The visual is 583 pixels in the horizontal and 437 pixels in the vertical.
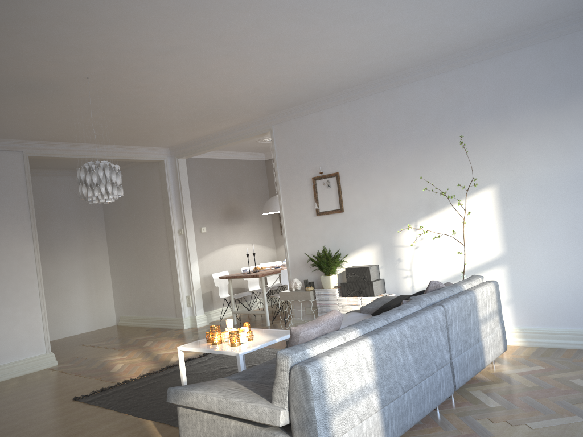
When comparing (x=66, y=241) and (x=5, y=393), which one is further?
(x=66, y=241)

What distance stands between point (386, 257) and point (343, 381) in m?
3.19

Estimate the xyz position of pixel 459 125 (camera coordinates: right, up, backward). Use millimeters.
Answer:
(1632, 980, -4897)

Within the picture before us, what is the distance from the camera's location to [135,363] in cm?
582

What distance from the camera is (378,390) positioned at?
8.83ft

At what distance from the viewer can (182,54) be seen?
3978 millimetres

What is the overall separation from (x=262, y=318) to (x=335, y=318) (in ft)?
16.7

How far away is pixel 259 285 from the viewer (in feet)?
29.7

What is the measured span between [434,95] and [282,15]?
217cm

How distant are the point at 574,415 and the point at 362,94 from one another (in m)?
3.72

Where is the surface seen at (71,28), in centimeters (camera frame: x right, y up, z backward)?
(-143, 129, -329)

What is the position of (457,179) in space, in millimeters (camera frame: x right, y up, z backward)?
(1627, 461, -4949)

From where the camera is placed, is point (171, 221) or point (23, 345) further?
point (171, 221)

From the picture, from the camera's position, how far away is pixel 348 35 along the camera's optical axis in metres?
3.99

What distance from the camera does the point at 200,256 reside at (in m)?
8.11

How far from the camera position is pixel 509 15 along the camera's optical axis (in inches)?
156

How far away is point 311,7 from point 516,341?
11.3 feet

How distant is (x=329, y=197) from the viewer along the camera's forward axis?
5961 millimetres

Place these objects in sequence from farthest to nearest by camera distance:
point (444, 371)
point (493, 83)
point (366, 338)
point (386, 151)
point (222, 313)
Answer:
point (222, 313) → point (386, 151) → point (493, 83) → point (444, 371) → point (366, 338)

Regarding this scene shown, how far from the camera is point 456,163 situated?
4944 mm

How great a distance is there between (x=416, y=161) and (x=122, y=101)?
3040 millimetres

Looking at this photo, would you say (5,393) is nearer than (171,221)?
Yes

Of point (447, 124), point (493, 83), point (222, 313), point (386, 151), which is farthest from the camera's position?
point (222, 313)
